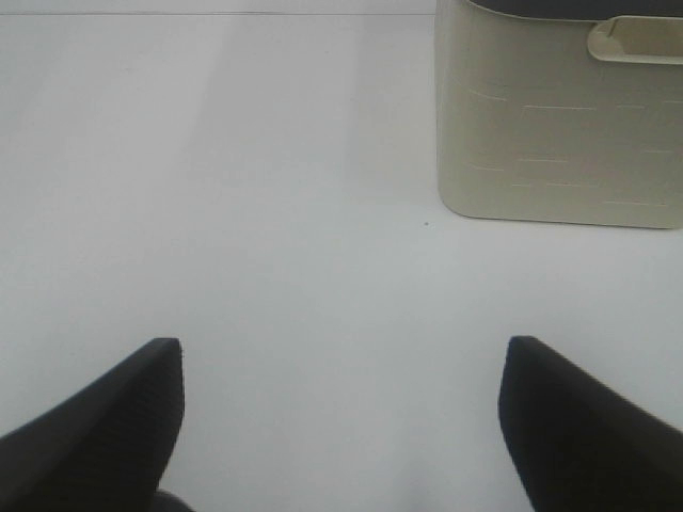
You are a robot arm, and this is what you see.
Q1. Tell me the distance from the camera to the beige bin at x=560, y=118. Give it in mm. Answer in JSON.
A1. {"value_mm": 360}

Q2. How far is the point at x=525, y=369 from where the picture was taken, in mm? Answer in JSON.
A2. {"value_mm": 107}

Q3. I need the actual distance from the beige bin at x=560, y=118 to the point at x=189, y=239, not the on-screen one. Give it in mm. Answer in JSON.
A3. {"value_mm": 296}

Q4. How far off is the point at x=189, y=239 from whoever took this picture, in mm? Answer in JSON.
A4. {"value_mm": 443}

Q5. Any idea how far the point at x=525, y=369 is from the point at x=535, y=347, in mm? Answer in JSON.
A5. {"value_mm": 6}

